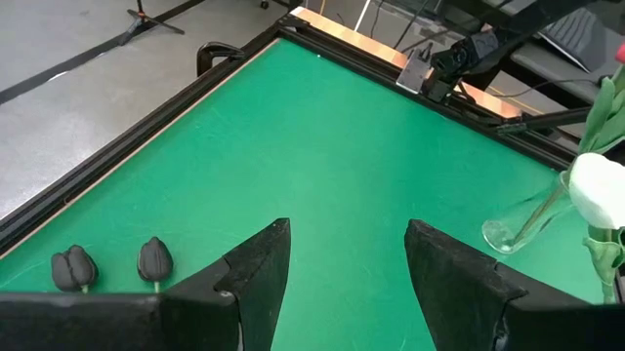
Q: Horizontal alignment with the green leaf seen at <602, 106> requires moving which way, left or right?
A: Right
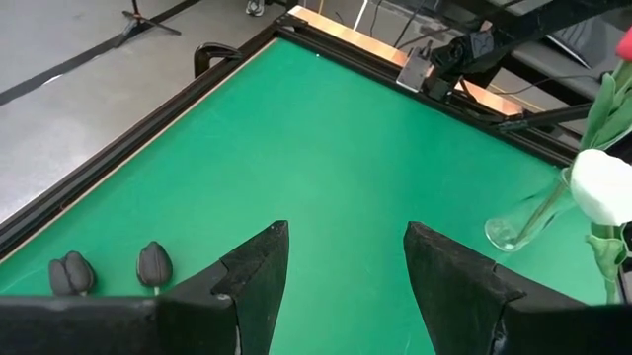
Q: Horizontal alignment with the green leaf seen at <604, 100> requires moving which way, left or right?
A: Right
